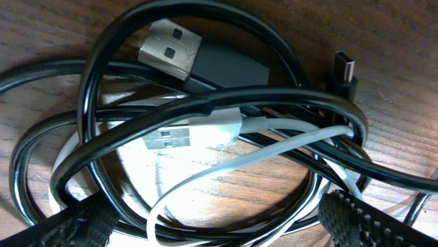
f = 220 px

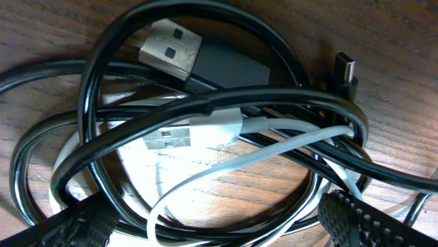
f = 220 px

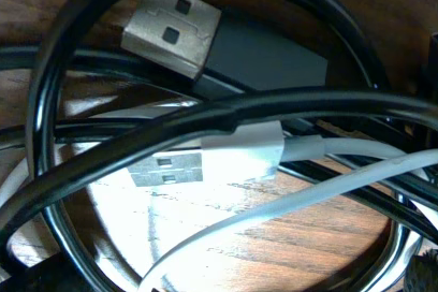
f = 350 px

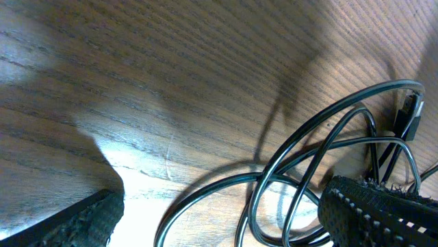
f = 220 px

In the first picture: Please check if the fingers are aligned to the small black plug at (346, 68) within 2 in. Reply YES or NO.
NO.

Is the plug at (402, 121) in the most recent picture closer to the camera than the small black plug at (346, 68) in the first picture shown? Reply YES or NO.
NO.

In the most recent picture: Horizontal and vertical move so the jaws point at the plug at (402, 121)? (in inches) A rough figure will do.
Right: 5 in and up: 0 in.

